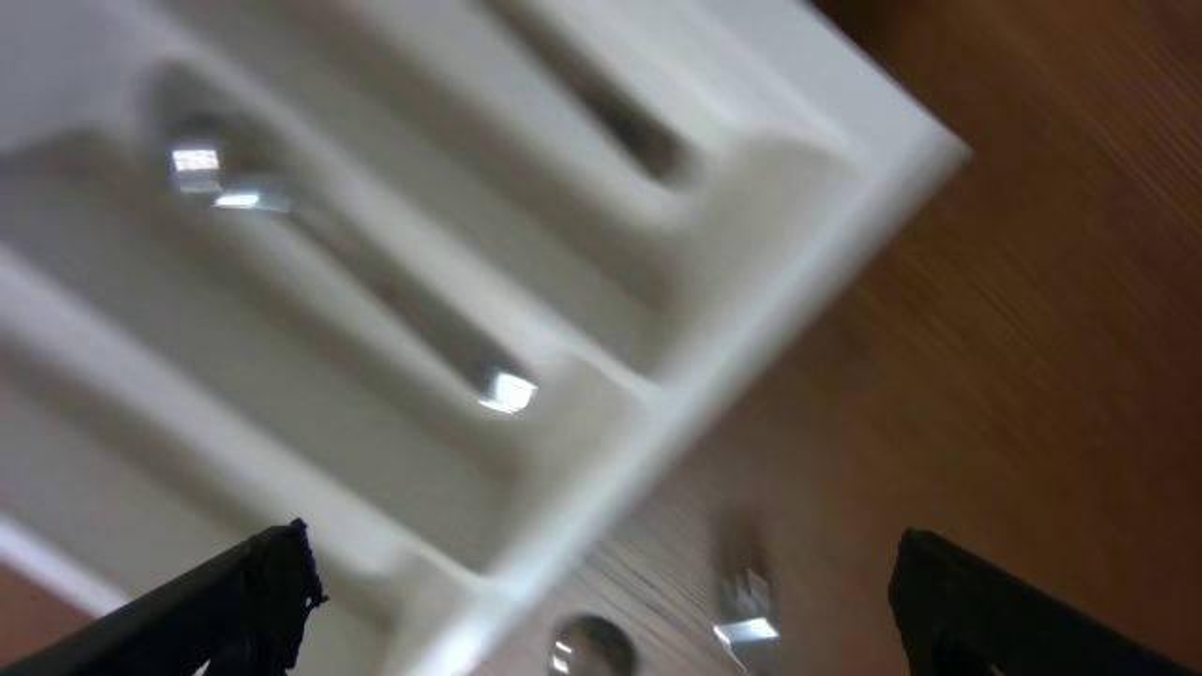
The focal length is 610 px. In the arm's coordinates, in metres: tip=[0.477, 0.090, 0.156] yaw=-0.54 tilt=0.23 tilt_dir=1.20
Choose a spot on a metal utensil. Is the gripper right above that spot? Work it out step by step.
Metal utensil: at (228, 175)
Where the gripper would land: (610, 369)
Gap right in the image ≈ -0.155 m
Gap up in the image ≈ 0.066 m
Image right, in the arm's axes = (cos(yaw), sin(yaw)) = (cos(-0.54), sin(-0.54)) = (0.858, -0.514)
Image up, in the arm's axes = (-sin(yaw), cos(yaw)) = (0.514, 0.858)
Move = gap right × image right + gap up × image up = -0.155 × (0.858, -0.514) + 0.066 × (0.514, 0.858) = (-0.099, 0.136) m
Goal = tip + move = (0.477, 0.090) + (-0.099, 0.136) = (0.378, 0.226) m
Distance to move = √((-0.099)² + 0.136²) = 0.168 m
Lined up (within 0.02 m)? 0.168 ≥ 0.02, so no
